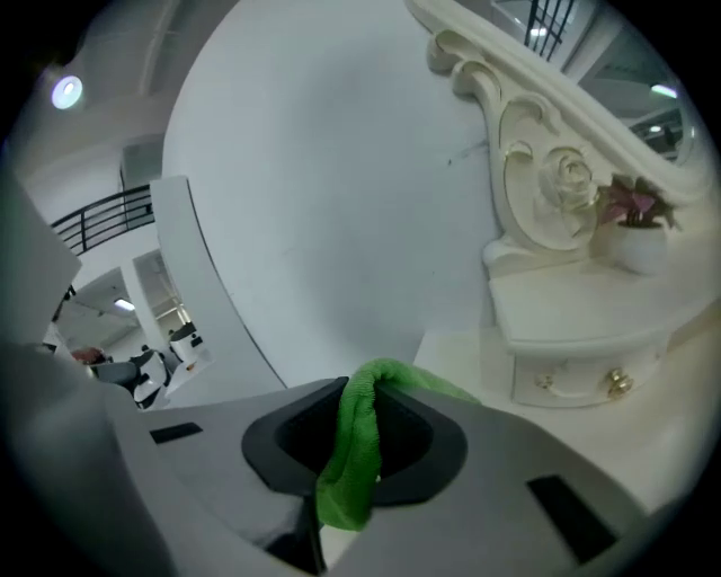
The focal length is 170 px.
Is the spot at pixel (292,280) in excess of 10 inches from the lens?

Yes.

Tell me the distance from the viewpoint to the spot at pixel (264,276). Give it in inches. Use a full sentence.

In camera coordinates, the spot at pixel (264,276) has a depth of 20.7 inches.

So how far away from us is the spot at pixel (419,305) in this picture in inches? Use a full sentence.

In this image, the depth of the spot at pixel (419,305) is roughly 11.5 inches.

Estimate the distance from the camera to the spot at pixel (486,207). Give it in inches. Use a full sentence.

From the lens, the spot at pixel (486,207) is about 7.1 inches away.

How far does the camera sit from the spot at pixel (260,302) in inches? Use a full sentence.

From the viewpoint of this photo, the spot at pixel (260,302) is 24.8 inches away.

